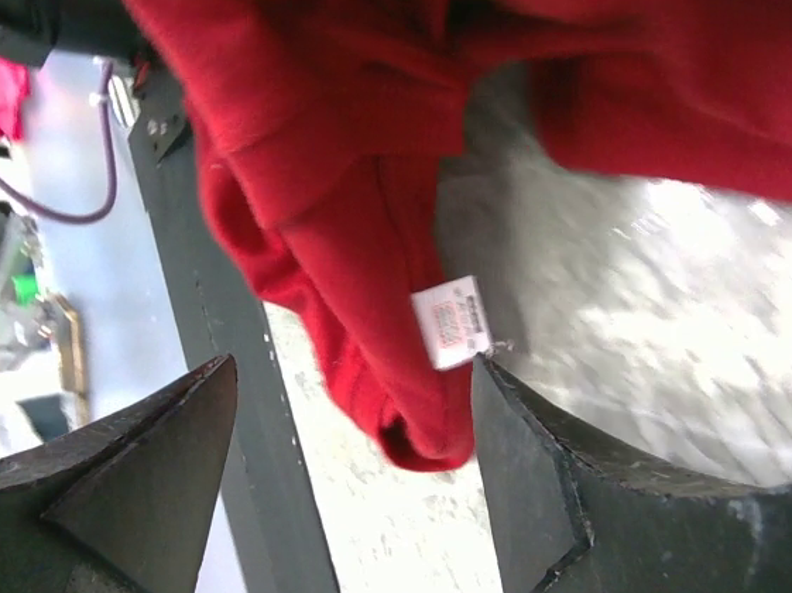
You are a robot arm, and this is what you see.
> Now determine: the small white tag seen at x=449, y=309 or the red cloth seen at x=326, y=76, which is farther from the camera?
the small white tag
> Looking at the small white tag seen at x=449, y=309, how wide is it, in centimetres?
~2.2 centimetres
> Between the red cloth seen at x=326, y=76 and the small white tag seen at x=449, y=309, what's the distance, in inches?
~3.3 inches
